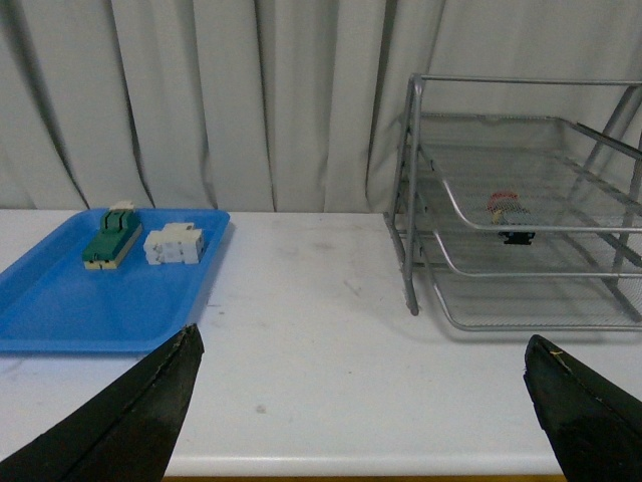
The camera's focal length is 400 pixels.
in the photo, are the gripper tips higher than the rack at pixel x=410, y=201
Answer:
no
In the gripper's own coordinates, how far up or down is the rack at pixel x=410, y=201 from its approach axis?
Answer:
136 millimeters down
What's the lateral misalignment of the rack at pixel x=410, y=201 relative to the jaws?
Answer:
107 millimeters right
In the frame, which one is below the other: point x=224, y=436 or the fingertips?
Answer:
point x=224, y=436
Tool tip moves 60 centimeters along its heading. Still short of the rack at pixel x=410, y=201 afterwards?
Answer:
no
